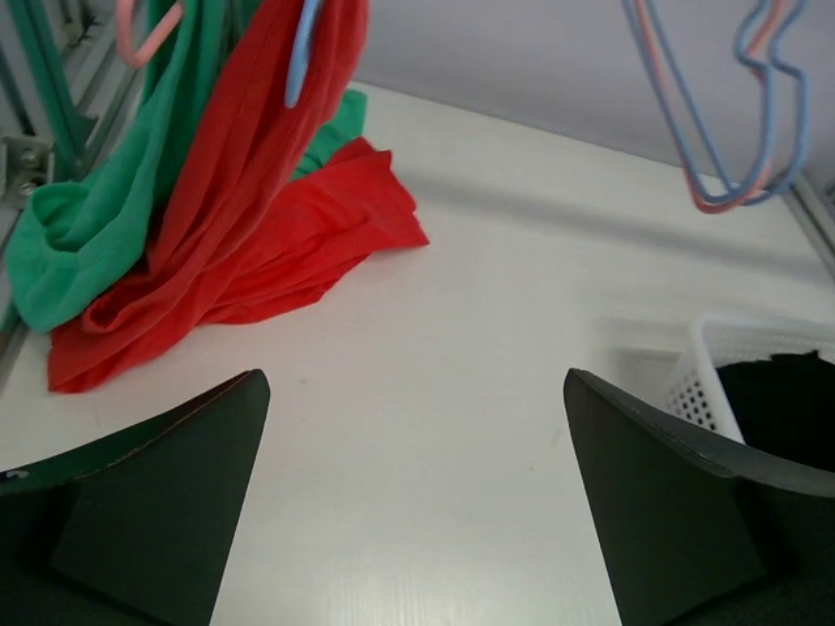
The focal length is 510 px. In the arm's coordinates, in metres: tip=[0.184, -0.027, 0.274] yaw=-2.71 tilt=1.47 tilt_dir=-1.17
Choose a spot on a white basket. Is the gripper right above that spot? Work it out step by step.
White basket: at (728, 338)
Where the gripper would land: (315, 543)
Error right in the image: about 0.359 m
Error up in the image: about 0.184 m
Image right, in the arm's axes = (cos(yaw), sin(yaw)) = (cos(-2.71), sin(-2.71)) = (-0.908, -0.418)
Image up, in the arm's axes = (-sin(yaw), cos(yaw)) = (0.418, -0.908)
Move = error right * image right + error up * image up = 0.359 * (-0.908, -0.418) + 0.184 * (0.418, -0.908) = (-0.249, -0.317) m
Goal = tip + move = (0.184, -0.027) + (-0.249, -0.317) = (-0.065, -0.344) m
Length of the move = sqrt((-0.249)^2 + (-0.317)^2) = 0.403 m
Lined up (within 0.02 m)? 0.403 >= 0.02, so no
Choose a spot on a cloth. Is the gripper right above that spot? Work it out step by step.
Cloth: at (80, 235)
Where the gripper would land: (315, 543)
Error right in the image: about -0.171 m
Error up in the image: about 0.141 m
Image right, in the arm's axes = (cos(yaw), sin(yaw)) = (cos(-2.71), sin(-2.71)) = (-0.908, -0.418)
Image up, in the arm's axes = (-sin(yaw), cos(yaw)) = (0.418, -0.908)
Move = error right * image right + error up * image up = -0.171 * (-0.908, -0.418) + 0.141 * (0.418, -0.908) = (0.214, -0.057) m
Goal = tip + move = (0.184, -0.027) + (0.214, -0.057) = (0.398, -0.084) m
Length of the move = sqrt(0.214^2 + (-0.057)^2) = 0.221 m
Lined up (within 0.02 m)? 0.221 >= 0.02, so no
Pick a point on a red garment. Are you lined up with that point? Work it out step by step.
Red garment: at (270, 268)
Where the gripper would land: (315, 543)
Error right in the image: about -0.066 m
Error up in the image: about 0.213 m
Image right, in the arm's axes = (cos(yaw), sin(yaw)) = (cos(-2.71), sin(-2.71)) = (-0.908, -0.418)
Image up, in the arm's axes = (-sin(yaw), cos(yaw)) = (0.418, -0.908)
Move = error right * image right + error up * image up = -0.066 * (-0.908, -0.418) + 0.213 * (0.418, -0.908) = (0.149, -0.166) m
Goal = tip + move = (0.184, -0.027) + (0.149, -0.166) = (0.333, -0.193) m
Length of the move = sqrt(0.149^2 + (-0.166)^2) = 0.223 m
Lined up (within 0.02 m)? 0.223 >= 0.02, so no
